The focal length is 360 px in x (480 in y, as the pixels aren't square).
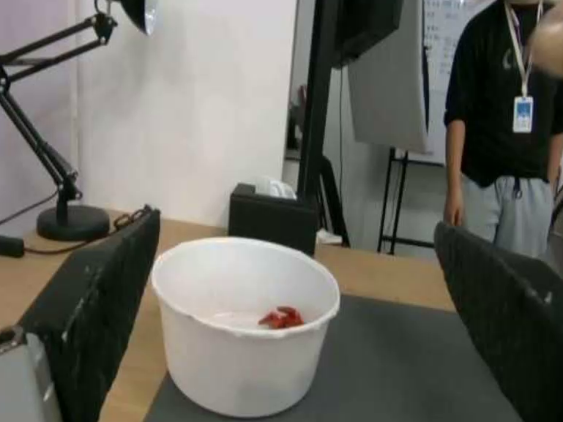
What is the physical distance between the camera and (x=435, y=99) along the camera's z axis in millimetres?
2701

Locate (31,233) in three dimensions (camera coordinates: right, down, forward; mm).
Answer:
(-540, 36, 737)

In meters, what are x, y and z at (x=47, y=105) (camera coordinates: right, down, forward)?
(-0.594, -0.201, 0.879)

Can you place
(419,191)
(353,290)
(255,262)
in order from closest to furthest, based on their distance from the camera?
(255,262) → (353,290) → (419,191)

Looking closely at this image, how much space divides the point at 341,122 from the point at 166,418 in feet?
8.64

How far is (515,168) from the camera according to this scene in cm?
164.4

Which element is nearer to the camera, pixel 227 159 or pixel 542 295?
pixel 542 295

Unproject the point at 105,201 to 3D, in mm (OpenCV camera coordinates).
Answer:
(-477, -20, 945)

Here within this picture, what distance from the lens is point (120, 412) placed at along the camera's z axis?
379 mm

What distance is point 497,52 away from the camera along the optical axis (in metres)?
1.62

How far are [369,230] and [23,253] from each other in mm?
2632

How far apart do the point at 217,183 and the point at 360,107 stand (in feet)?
4.37

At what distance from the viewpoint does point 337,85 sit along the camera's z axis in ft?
9.26

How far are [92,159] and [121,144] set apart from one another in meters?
0.09

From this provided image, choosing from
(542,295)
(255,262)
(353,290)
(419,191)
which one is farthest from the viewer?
(419,191)

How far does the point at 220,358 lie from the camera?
36.1 centimetres

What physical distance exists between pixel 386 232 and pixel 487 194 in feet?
4.12

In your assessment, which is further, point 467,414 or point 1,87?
point 1,87

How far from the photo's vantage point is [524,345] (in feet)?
0.30

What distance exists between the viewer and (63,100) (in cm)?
87.8

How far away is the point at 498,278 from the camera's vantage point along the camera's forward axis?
0.10m

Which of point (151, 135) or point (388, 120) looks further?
point (388, 120)
